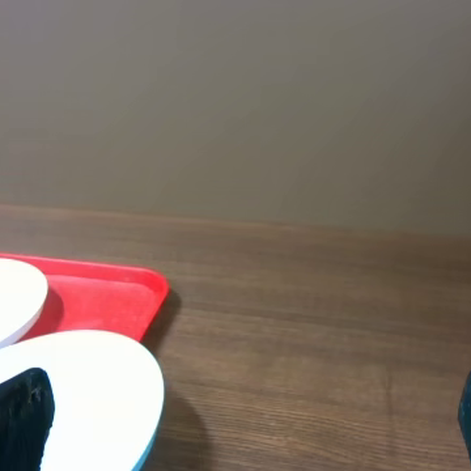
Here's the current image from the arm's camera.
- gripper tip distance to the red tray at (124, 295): 37.8 centimetres
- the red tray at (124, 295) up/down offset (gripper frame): 17.2 centimetres down
